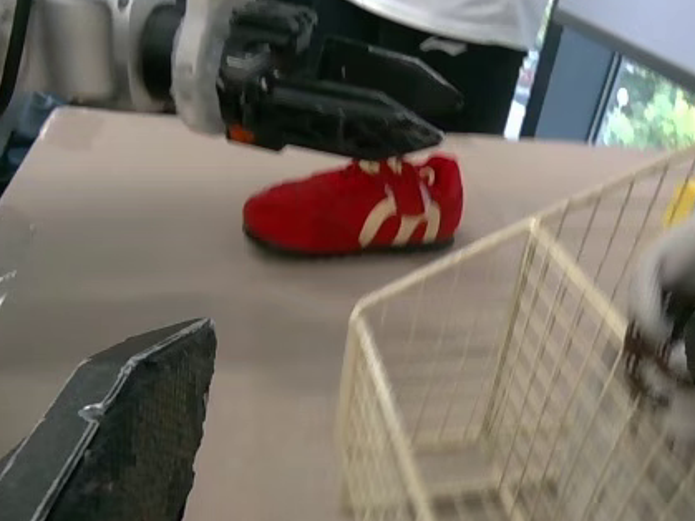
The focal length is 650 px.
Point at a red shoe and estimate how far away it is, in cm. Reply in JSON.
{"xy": [365, 206], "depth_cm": 42.8}
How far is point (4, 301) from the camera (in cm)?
36.2
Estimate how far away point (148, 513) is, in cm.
7.4
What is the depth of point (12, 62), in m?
0.284
